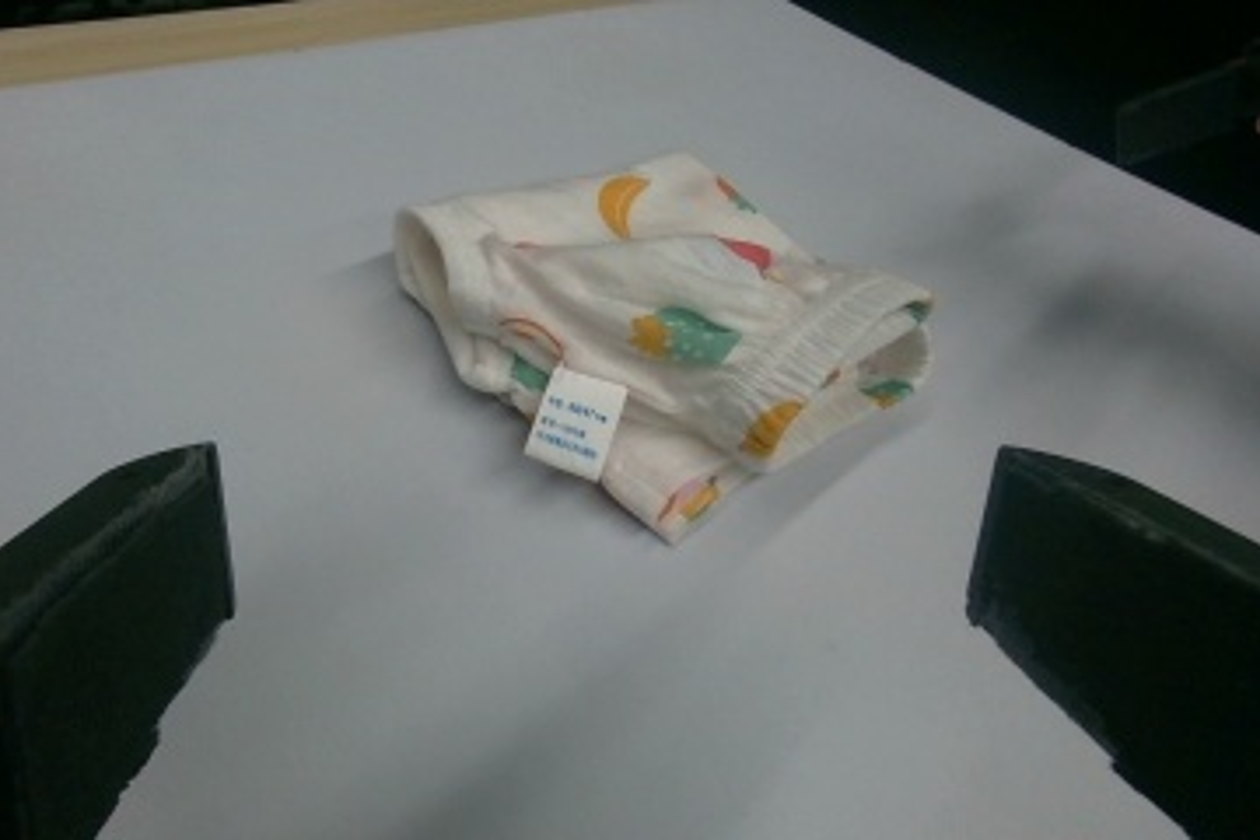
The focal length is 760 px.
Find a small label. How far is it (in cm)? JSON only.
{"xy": [575, 421], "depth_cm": 20.7}
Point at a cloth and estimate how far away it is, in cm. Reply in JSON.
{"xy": [621, 274], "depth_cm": 21.3}
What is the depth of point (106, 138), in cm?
27.8
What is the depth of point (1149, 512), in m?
0.070
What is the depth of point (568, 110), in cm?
36.9
